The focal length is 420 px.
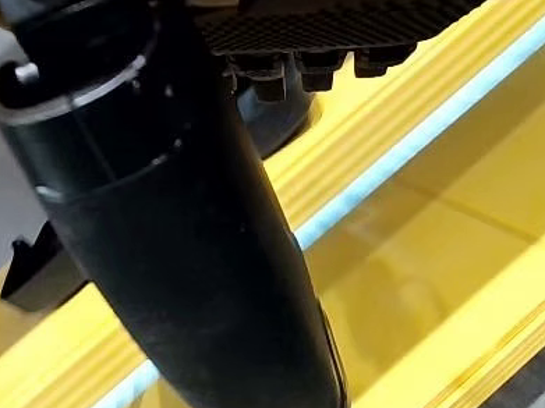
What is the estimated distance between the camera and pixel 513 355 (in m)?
0.53

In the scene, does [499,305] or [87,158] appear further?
[499,305]

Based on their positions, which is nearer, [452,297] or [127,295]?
[127,295]

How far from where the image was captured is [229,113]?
64 millimetres

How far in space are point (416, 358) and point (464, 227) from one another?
245mm

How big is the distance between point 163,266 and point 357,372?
25.51 inches

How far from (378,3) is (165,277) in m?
0.05

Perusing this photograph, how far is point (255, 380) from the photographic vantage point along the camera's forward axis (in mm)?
75

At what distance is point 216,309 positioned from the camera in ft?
0.22

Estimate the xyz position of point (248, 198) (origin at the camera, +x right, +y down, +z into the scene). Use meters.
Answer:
(-0.004, -0.001, 0.066)

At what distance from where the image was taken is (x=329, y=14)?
0.07 meters

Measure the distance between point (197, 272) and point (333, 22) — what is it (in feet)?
0.16

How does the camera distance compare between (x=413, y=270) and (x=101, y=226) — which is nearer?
(x=101, y=226)

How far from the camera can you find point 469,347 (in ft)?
1.87

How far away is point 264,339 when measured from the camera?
0.07 m

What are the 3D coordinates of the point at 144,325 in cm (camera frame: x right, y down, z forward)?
(-2.0, 1.9, 6.8)

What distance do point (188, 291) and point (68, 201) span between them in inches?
0.84

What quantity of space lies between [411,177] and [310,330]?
87.0 cm

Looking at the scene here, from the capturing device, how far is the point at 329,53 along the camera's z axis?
104 millimetres

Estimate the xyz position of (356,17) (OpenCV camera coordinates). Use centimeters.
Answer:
(1.4, -3.1, 7.0)

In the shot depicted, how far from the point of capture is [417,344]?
0.62 meters
